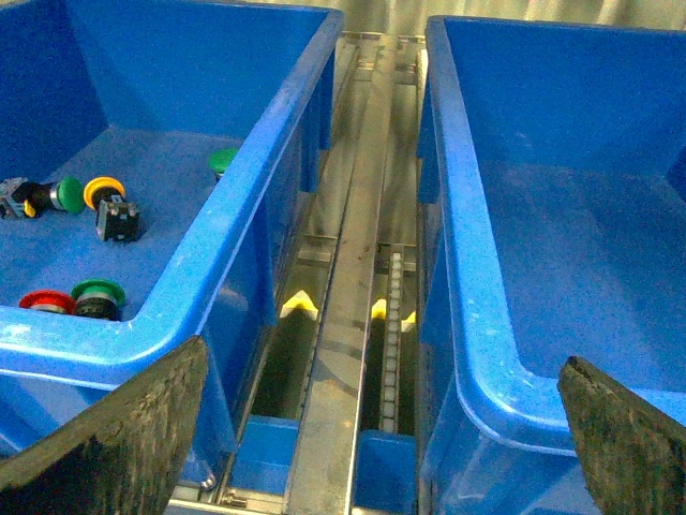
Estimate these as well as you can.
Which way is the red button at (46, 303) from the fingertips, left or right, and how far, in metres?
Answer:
Left: 0.238 m.
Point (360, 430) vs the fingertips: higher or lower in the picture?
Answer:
Lower.
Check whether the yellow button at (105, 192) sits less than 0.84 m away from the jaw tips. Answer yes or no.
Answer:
Yes.
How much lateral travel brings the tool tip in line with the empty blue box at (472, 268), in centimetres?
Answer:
Right: 4.3 cm.
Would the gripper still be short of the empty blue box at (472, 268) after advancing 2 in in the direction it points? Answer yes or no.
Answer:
Yes.
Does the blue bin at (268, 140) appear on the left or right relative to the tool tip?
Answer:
Left.
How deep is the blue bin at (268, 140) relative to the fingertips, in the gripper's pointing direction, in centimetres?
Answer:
~17.0 cm.
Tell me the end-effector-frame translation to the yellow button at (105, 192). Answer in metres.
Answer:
Left: 0.253 m / down: 0.085 m / forward: 0.339 m.
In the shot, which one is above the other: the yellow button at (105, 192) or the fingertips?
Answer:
The yellow button at (105, 192).
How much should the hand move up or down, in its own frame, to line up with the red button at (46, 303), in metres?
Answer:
Down: 0.120 m.
